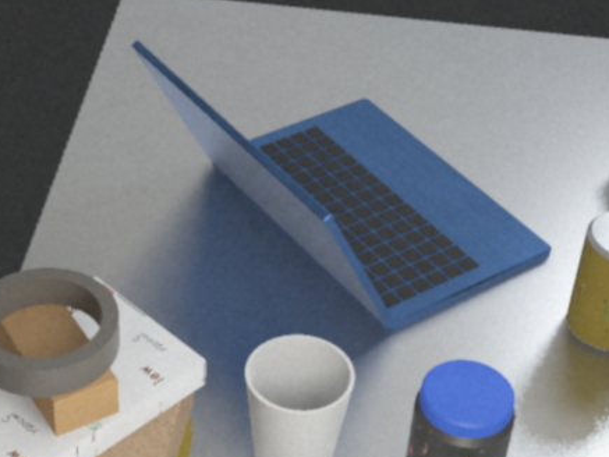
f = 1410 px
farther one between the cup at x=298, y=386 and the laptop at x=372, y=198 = laptop
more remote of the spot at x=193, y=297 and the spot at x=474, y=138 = spot at x=474, y=138
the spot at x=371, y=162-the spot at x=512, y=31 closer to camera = spot at x=371, y=162
